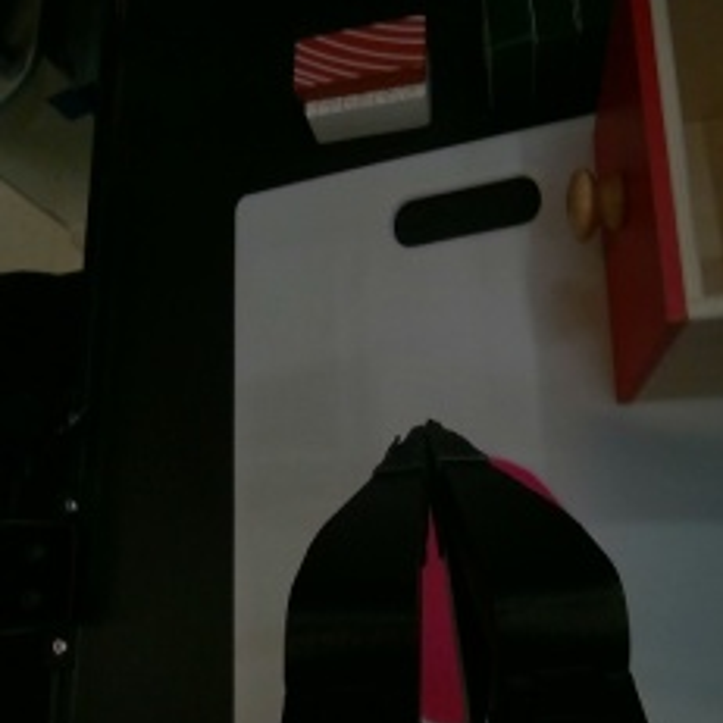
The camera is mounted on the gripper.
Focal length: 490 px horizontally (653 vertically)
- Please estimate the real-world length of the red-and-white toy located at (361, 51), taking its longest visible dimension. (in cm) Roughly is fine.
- around 7 cm
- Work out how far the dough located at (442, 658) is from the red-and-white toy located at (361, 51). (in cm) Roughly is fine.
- around 23 cm
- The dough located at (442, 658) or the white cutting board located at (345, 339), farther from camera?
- the white cutting board
